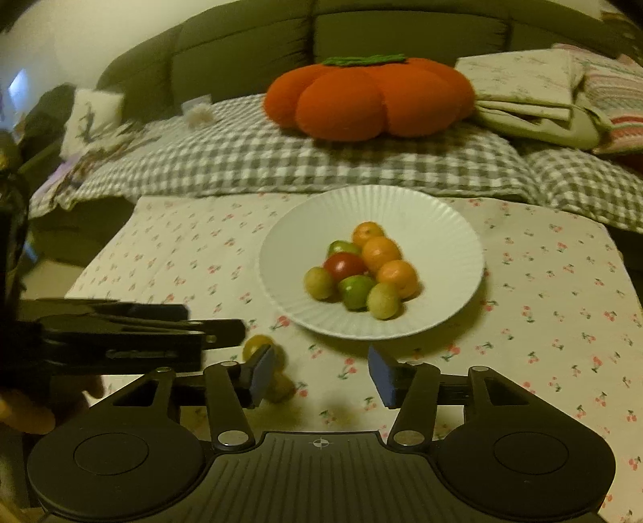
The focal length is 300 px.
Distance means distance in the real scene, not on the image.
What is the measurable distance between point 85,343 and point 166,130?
36.25 inches

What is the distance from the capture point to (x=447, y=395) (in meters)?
0.083

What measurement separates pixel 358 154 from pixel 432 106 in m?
0.129

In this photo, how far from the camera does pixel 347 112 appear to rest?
1.150 ft

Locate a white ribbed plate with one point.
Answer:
[442, 217]

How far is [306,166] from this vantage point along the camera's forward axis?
1.355ft

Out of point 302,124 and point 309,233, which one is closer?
point 309,233

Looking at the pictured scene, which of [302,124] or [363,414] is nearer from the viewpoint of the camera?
[363,414]

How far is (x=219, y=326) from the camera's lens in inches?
7.36

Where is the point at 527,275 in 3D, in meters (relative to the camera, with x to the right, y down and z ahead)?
(0.219, -0.004, 0.267)

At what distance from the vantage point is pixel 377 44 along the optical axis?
2.133 feet

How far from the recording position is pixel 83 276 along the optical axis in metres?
0.381

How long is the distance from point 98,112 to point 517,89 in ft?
4.736

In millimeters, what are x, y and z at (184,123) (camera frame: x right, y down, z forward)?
(-427, -480, 771)

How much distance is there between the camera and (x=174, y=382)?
80 millimetres

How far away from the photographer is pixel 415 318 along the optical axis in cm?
21.9

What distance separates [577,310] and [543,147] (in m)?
0.368

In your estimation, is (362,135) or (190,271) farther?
(362,135)
